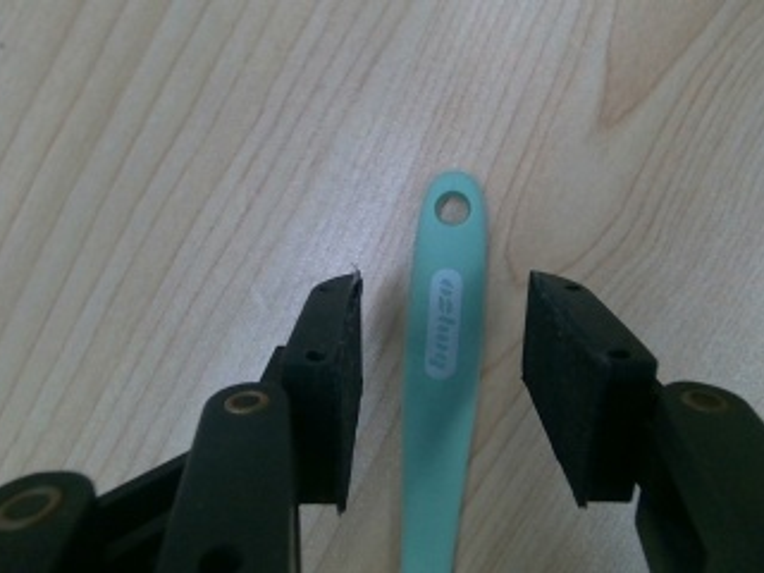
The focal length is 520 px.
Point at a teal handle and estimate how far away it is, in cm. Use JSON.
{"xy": [450, 254], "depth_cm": 11.7}
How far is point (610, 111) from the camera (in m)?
0.12
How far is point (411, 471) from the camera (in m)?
0.12
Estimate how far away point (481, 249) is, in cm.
11.7
